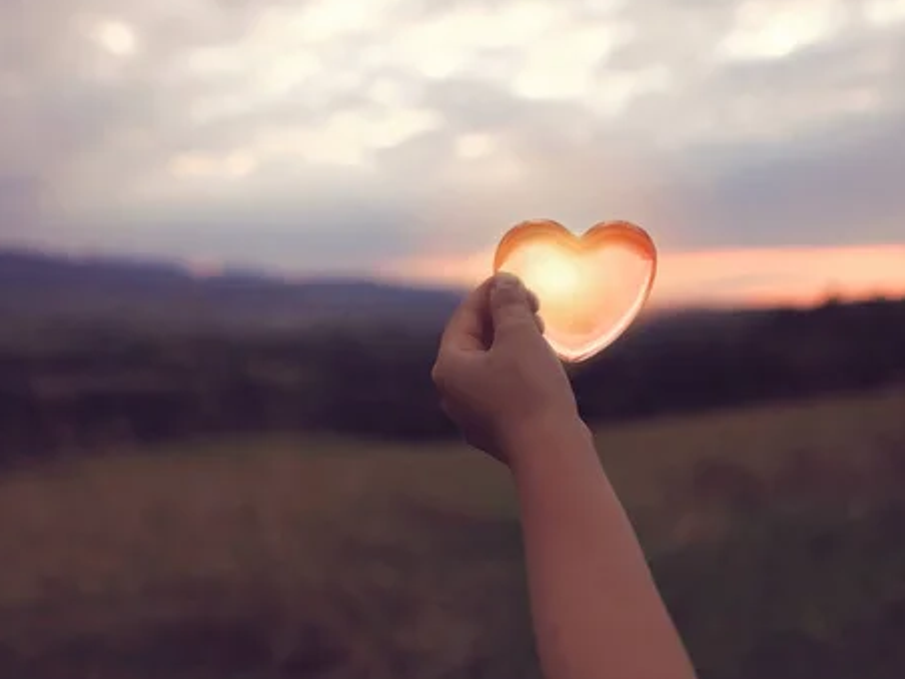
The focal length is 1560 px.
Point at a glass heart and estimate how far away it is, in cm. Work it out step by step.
Pixel: (581, 281)
Opposite edges: (499, 245), (643, 305)
Span in pixels = √((643 - 499)² + (305 - 245)²) = 156 px
Real span ≈ 9.5 cm
Distance = focal length × real span / span in pixels = 1560 × 9.5 / 156 = 95.0 cm
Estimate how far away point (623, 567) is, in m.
0.68
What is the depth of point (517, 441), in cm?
72.4
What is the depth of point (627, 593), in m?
0.68
